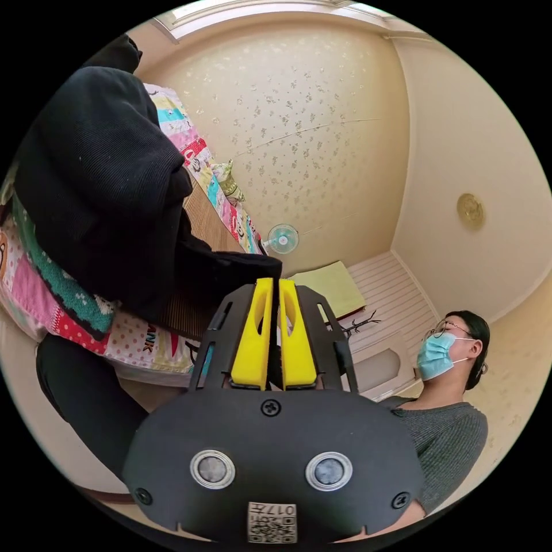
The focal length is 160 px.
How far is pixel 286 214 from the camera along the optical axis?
2262mm

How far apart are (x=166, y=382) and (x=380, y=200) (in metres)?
3.423

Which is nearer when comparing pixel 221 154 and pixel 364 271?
pixel 221 154

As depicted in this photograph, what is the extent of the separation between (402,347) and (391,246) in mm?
2415

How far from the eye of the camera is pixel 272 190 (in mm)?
1913

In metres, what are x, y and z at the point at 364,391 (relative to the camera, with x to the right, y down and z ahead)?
(1.553, 1.986, 2.303)

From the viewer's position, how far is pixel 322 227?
260.8 cm

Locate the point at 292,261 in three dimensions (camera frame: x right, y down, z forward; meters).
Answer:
(0.254, -0.375, 3.103)

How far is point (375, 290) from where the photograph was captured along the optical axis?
322.5 centimetres

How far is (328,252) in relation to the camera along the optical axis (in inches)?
123.69

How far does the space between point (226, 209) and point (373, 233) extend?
2.945 m

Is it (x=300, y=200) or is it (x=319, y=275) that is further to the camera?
(x=319, y=275)

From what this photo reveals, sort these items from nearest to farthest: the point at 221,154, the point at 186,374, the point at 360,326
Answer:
the point at 186,374
the point at 221,154
the point at 360,326

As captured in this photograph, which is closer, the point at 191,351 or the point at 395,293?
the point at 191,351

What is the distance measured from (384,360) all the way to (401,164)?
3.475 m

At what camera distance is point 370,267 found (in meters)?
3.500

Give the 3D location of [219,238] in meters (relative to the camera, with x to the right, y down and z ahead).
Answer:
(-0.408, -0.292, 1.053)

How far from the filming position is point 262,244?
7.411 feet

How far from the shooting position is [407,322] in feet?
8.845

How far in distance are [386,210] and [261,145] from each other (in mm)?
2521

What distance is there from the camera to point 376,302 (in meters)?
3.085

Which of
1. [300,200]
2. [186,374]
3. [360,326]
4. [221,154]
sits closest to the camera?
[186,374]

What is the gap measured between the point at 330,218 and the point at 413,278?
2.568 metres
